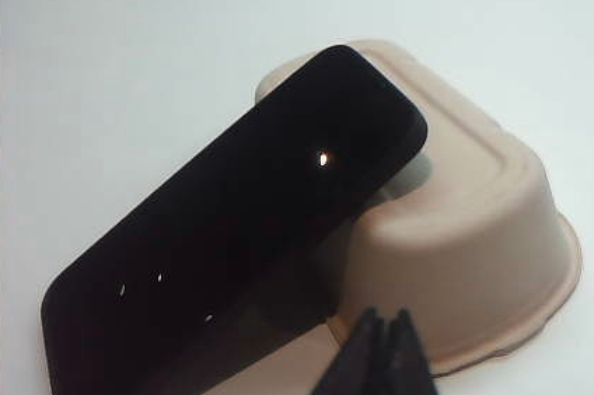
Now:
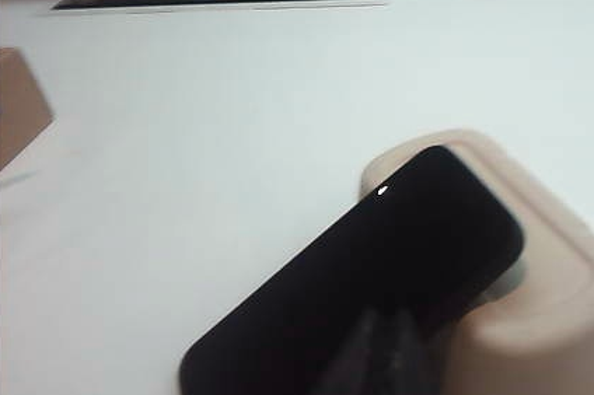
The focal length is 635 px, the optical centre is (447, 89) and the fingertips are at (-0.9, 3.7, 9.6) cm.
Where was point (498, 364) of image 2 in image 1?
[396, 263]
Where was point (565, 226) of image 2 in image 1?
[475, 125]
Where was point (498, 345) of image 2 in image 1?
[396, 241]
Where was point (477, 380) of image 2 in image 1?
[373, 281]
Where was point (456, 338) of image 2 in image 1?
[352, 238]
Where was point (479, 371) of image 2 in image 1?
[376, 272]
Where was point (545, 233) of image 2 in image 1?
[454, 132]
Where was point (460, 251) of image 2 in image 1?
[357, 147]
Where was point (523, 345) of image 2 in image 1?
[422, 239]
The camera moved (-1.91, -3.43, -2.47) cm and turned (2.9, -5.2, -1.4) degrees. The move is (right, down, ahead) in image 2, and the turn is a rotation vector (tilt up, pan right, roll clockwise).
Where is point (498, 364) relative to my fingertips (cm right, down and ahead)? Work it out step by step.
Same point in image 1: (396, 263)
Lens distortion: small
With the camera's turn undone = (396, 263) rotated by (-2.9, 5.2, 1.4) degrees = (449, 297)
Parallax in y = 297 - 364 = -67 px
Pixels from centre = 297 - 89 = 208 px
Depth = (focal length * move down - pixels from centre * move ahead) / parallax = (635 * (-3.43) - 208 * (-2.47)) / (-67) = (-2178.05 - (-513.76)) / (-67) = -1664.29 / (-67) = 24.8 cm
Right of the camera = (x - centre x) * depth / focal length = (498 - 447) * 24.8 / 635 = 2.0 cm
Down from the camera = (y - centre y) * depth / focal length = (364 - 89) * 24.8 / 635 = 10.7 cm
From the fingertips = (right, down, depth) - fingertips = (2.0, 10.7, 24.8) - (-0.9, 3.7, 9.6) = (2.9, 7.0, 15.2) cm
Would the fingertips close on that exact spot? no
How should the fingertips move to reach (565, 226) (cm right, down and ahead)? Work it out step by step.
Same point in image 1: (475, 125)
Lens distortion: small
With the camera's turn undone = (475, 125) rotated by (-2.9, 5.2, 1.4) degrees = (532, 159)
Parallax in y = 159 - 226 = -67 px
Pixels from centre = 159 - 89 = 70 px
Depth = (focal length * move down - pixels from centre * move ahead) / parallax = (635 * (-3.43) - 70 * (-2.47)) / (-67) = (-2178.05 - (-172.9)) / (-67) = -2005.15 / (-67) = 29.9 cm
Right of the camera = (x - centre x) * depth / focal length = (565 - 447) * 29.9 / 635 = 5.6 cm
Down from the camera = (y - centre y) * depth / focal length = (226 - 89) * 29.9 / 635 = 6.5 cm
From the fingertips = (right, down, depth) - fingertips = (5.6, 6.5, 29.9) - (-0.9, 3.7, 9.6) = (6.5, 2.8, 20.3) cm
Would the fingertips close on that exact spot? no
